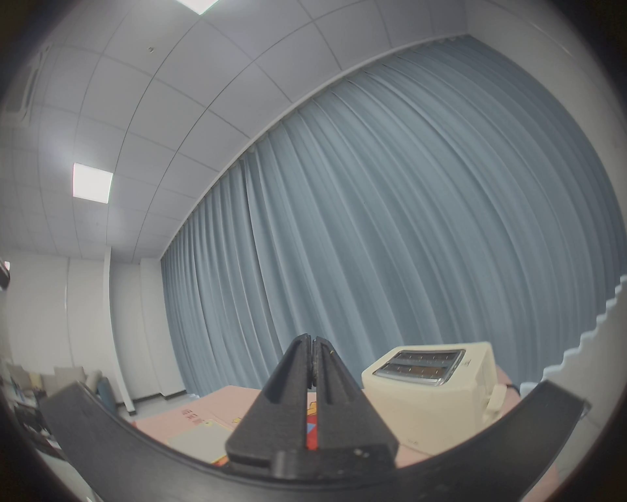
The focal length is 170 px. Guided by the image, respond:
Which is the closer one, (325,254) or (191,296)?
(325,254)

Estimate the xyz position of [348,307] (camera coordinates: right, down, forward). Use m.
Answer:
(0.210, 0.339, 0.973)

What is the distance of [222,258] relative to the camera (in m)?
1.700

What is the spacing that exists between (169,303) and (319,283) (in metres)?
3.192

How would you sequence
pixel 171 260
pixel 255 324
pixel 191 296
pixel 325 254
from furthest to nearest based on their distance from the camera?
pixel 171 260 > pixel 191 296 > pixel 255 324 > pixel 325 254

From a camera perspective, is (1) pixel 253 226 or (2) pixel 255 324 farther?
(1) pixel 253 226

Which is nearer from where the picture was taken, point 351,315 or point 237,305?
point 351,315

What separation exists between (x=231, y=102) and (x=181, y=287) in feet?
8.497

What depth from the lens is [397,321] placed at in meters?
0.824

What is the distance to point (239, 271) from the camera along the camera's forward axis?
57.80 inches

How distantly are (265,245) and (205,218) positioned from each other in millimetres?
1309

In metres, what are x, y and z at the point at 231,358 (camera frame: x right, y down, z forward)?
(-0.849, 1.116, 1.477)

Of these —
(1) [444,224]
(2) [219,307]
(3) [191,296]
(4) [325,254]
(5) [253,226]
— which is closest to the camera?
(1) [444,224]

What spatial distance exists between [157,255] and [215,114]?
3332 millimetres

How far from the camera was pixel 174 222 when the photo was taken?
2353mm

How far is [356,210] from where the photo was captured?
1.033 m

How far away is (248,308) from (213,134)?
71.03 inches

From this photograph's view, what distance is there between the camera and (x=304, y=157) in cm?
130.3

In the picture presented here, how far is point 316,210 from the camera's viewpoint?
1.144 meters

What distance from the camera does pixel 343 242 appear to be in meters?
1.048

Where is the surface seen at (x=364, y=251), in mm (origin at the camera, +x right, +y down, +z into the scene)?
(298, 6, 971)

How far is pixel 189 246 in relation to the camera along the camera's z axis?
2.186 metres

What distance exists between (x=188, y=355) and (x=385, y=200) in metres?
3.233
